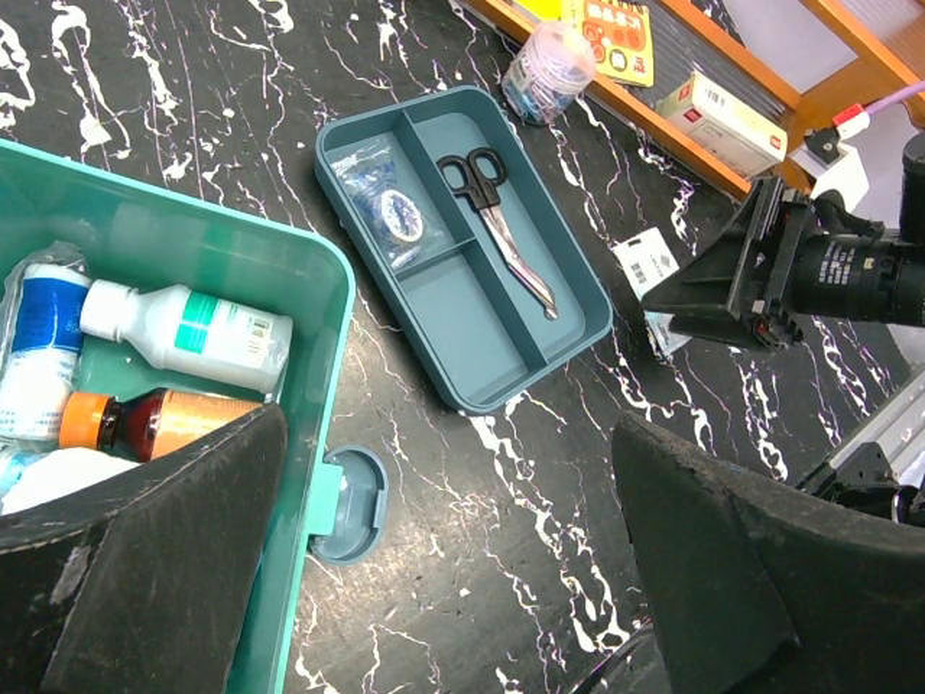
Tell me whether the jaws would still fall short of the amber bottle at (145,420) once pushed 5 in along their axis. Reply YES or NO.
NO
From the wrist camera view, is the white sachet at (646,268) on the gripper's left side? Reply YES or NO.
NO
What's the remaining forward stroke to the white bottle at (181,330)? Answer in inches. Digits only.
4.3
